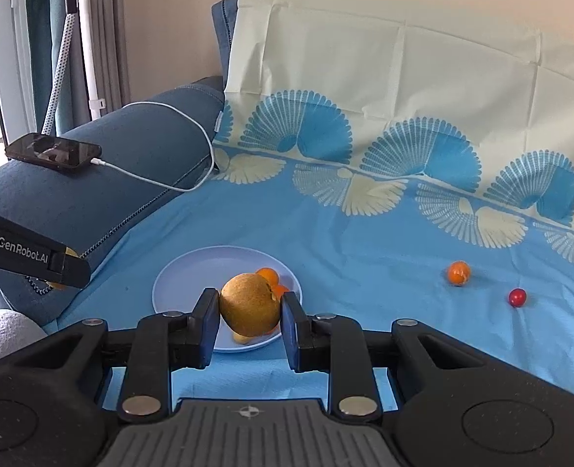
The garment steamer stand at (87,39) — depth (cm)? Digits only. 76.4
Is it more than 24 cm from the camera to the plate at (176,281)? yes
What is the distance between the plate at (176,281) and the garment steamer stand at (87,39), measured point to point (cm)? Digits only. 73.7
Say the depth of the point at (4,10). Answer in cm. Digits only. 73.2
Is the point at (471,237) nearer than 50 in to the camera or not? yes
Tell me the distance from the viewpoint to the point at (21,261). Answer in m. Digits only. 0.115
